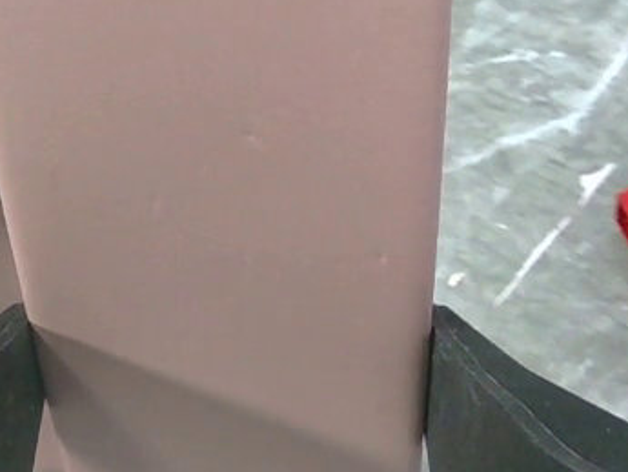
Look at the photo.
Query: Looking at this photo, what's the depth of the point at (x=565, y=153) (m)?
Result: Close to 0.444 metres.
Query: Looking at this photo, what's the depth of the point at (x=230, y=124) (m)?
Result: Close to 0.114 metres.
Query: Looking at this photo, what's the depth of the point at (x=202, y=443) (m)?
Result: Close to 0.140 metres.
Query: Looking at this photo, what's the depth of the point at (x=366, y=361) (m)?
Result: Close to 0.131 metres.
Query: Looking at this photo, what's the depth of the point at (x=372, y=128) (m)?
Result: Close to 0.114 metres.
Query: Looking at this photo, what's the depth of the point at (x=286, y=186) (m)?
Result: Close to 0.118 metres.
